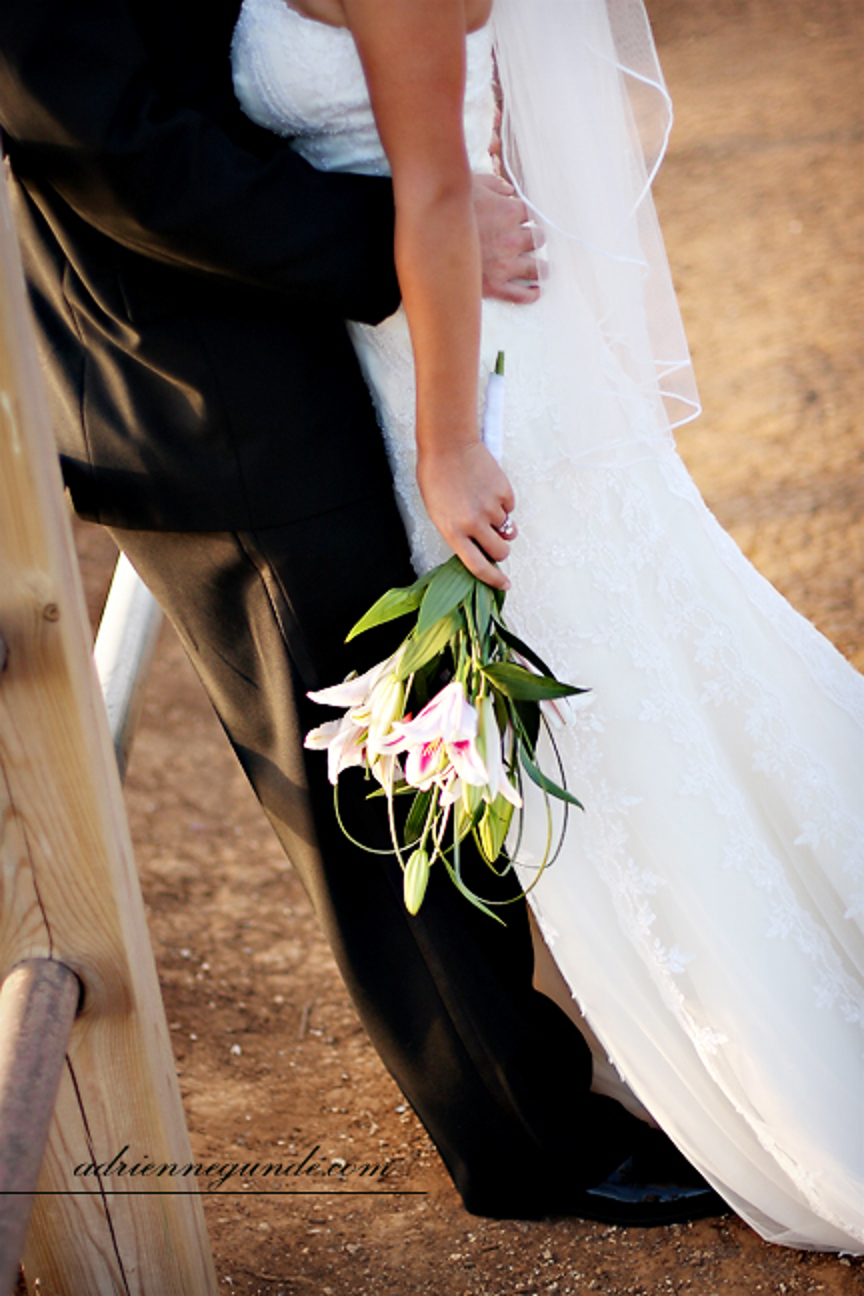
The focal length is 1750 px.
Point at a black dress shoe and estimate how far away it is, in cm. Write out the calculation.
Position in the image: (649, 1189)
Opposite edges: (557, 1213), (709, 1185)
Size in pixels = √((709 - 557)² + (1213 - 1185)²) = 155 px
True size ≈ 18.0 cm
Distance = focal length × true size / size in pixels = 1750 × 18.0 / 155 = 203.2 cm
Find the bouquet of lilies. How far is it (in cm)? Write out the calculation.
Position in the image: (447, 725)
Opposite edges: (471, 901), (499, 365)
Size in pixels = √((499 - 471)² + (901 - 365)²) = 537 px
True size ≈ 51.9 cm
Distance = focal length × true size / size in pixels = 1750 × 51.9 / 537 = 169.1 cm
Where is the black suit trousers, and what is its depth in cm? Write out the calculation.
Position in the image: (383, 955)
Opposite edges: (227, 535), (557, 1207)
Size in pixels = √((557 - 227)² + (1207 - 535)²) = 749 px
True size ≈ 81.9 cm
Distance = focal length × true size / size in pixels = 1750 × 81.9 / 749 = 191.4 cm
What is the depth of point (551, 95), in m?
1.794
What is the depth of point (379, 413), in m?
1.850
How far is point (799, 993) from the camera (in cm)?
189.2
